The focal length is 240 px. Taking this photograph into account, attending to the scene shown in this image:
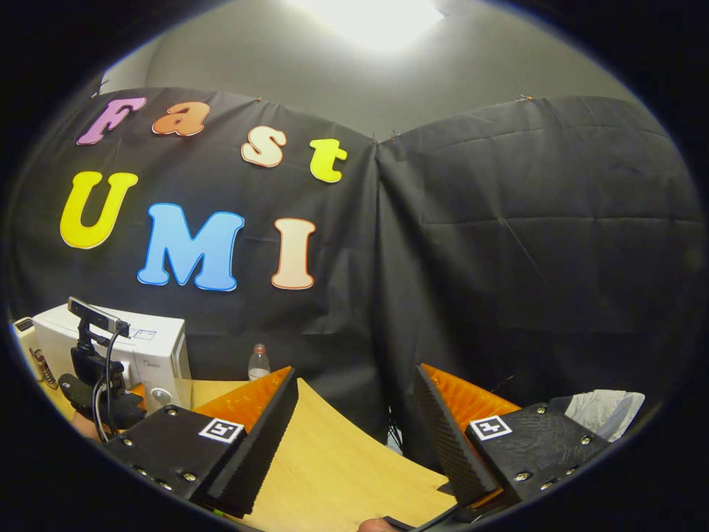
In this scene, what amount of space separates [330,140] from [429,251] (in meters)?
0.765

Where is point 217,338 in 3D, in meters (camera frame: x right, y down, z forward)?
(-0.458, 0.270, 0.663)

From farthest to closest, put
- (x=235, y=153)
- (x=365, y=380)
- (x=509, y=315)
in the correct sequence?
1. (x=365, y=380)
2. (x=235, y=153)
3. (x=509, y=315)

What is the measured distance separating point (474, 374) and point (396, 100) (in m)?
2.073

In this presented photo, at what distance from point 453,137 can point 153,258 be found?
120.1 centimetres

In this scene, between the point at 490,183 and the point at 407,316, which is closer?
the point at 490,183

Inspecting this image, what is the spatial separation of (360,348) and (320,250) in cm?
49.9

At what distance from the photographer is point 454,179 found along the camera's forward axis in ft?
2.527

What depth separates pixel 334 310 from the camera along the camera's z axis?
940 millimetres

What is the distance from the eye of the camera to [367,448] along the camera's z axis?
370 mm

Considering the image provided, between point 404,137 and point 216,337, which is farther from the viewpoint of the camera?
point 404,137

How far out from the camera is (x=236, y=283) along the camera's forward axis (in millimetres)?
726

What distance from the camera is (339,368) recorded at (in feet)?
2.983

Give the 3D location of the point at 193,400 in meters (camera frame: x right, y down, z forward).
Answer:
(-0.436, 0.406, 0.429)

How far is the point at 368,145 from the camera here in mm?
1145

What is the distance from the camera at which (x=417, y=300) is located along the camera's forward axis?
84.8cm

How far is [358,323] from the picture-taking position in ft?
3.147

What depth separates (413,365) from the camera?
0.796 metres

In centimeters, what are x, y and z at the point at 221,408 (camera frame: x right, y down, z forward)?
(-6.3, 7.7, 8.0)

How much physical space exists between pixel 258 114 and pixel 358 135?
557 millimetres

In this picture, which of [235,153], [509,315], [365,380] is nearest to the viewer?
[509,315]

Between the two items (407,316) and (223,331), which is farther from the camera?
(407,316)

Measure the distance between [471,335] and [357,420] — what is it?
0.666 meters
